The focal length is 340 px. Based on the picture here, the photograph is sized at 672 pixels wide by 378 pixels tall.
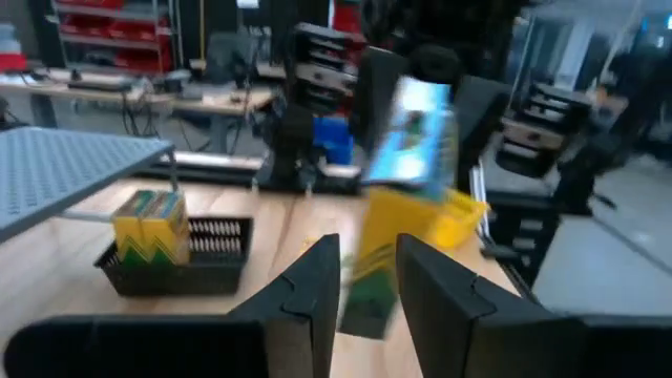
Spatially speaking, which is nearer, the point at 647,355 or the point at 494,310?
the point at 647,355

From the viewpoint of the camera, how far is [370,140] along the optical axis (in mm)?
195

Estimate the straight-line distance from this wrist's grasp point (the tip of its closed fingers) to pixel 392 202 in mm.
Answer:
17

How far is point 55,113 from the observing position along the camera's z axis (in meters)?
2.29

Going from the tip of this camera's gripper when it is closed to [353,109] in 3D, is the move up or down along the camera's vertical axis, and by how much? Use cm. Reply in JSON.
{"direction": "up", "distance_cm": 7.1}

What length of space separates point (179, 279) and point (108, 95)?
6.009 ft

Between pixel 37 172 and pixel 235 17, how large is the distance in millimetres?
4078

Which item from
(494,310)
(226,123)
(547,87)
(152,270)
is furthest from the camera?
(226,123)

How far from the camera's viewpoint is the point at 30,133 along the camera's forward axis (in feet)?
1.50

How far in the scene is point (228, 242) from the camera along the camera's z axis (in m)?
0.46

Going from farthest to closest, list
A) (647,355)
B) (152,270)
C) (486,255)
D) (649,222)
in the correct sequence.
(649,222) → (486,255) → (152,270) → (647,355)

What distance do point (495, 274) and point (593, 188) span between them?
0.39 metres

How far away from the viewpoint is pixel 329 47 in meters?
0.22

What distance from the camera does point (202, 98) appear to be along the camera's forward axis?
188.1 centimetres

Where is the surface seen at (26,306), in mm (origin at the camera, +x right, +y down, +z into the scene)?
(-330, 121, 357)

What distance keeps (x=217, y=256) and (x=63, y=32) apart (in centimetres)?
438.3

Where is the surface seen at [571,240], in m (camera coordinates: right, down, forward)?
(1.611, 0.340, 2.329)

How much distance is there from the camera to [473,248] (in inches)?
21.59

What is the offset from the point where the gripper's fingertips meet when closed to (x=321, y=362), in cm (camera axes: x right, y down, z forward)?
(-1.4, 1.8, -3.6)

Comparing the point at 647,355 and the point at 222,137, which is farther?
the point at 222,137

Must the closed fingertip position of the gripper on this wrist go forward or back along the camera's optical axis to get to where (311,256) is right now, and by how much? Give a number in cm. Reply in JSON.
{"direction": "back", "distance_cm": 2.3}

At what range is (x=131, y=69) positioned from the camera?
3.58 meters

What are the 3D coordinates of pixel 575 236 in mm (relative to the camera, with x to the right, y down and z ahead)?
(1679, 318, 2384)

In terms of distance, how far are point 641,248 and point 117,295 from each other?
9.992 feet

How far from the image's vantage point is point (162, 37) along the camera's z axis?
3.56 m

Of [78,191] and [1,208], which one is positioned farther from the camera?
[78,191]

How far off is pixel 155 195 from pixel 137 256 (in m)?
0.07
